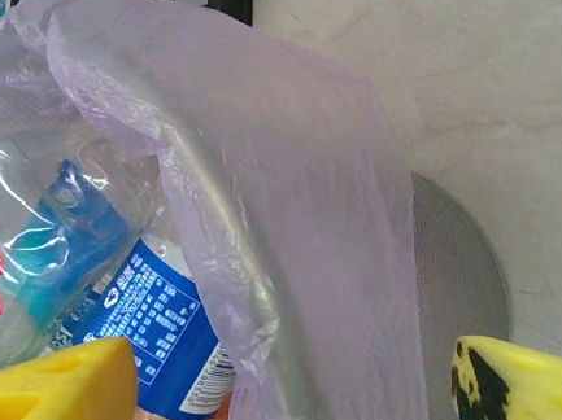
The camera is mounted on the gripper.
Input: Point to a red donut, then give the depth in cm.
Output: Not visible
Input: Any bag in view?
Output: Yes
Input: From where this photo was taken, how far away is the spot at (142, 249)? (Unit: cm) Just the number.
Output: 16.9
